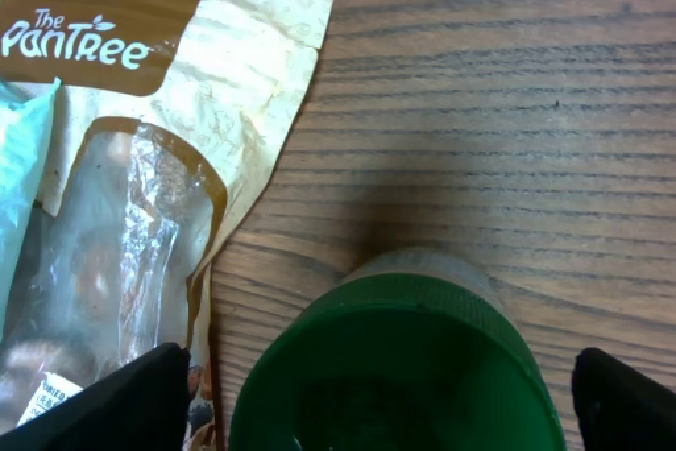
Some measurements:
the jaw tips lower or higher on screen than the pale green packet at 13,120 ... lower
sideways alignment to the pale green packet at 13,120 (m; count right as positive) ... -0.119
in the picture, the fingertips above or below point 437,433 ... above
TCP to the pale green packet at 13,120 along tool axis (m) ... 0.060
